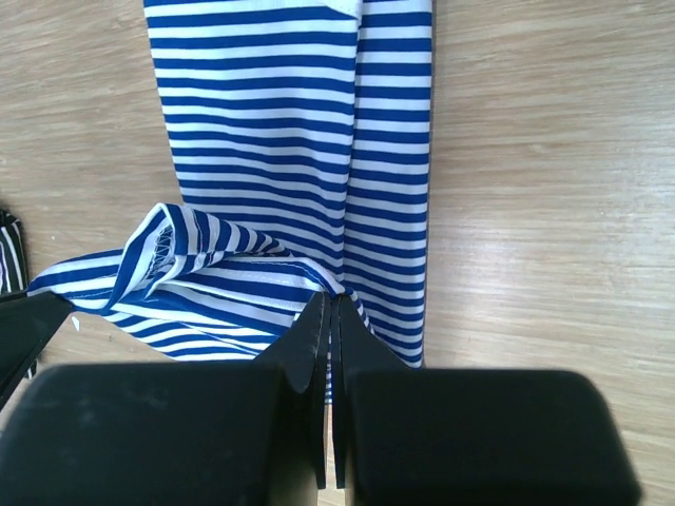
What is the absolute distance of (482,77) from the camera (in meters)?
0.179

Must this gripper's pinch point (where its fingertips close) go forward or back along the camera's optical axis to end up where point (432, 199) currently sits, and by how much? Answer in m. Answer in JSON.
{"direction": "forward", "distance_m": 0.060}

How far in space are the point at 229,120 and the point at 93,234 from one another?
18.7cm

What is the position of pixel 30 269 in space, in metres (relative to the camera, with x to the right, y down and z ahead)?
(-0.294, 0.016, 0.389)

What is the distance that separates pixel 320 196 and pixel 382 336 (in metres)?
0.091

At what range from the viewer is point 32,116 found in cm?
30.5

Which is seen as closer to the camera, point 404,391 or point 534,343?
point 404,391

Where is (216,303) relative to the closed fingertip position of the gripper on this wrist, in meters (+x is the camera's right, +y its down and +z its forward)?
(-0.044, 0.002, 0.010)

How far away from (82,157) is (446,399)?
1.122 feet

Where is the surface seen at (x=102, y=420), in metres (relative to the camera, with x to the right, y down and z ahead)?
(-0.018, 0.013, 0.032)

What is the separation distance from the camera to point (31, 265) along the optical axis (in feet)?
1.265

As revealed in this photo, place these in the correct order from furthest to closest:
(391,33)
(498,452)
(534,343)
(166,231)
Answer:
(534,343), (391,33), (166,231), (498,452)

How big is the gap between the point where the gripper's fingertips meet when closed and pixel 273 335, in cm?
2.6

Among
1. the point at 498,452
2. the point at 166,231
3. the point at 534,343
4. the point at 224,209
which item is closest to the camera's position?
the point at 498,452

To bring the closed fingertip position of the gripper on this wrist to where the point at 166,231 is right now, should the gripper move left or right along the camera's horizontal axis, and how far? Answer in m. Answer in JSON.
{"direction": "left", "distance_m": 0.059}

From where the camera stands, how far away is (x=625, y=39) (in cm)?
15.5

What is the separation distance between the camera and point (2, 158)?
339mm

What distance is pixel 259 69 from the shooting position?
0.663ft

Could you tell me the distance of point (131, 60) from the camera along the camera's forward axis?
0.250 m

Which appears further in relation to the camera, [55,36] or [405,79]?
[55,36]

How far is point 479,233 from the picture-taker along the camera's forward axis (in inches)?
8.15

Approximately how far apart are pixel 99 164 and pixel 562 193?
298 millimetres

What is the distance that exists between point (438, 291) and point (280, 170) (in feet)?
0.358

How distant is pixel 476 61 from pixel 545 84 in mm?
31

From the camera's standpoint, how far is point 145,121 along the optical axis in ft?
0.866

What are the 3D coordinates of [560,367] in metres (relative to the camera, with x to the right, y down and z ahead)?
(0.117, 0.061, 0.217)
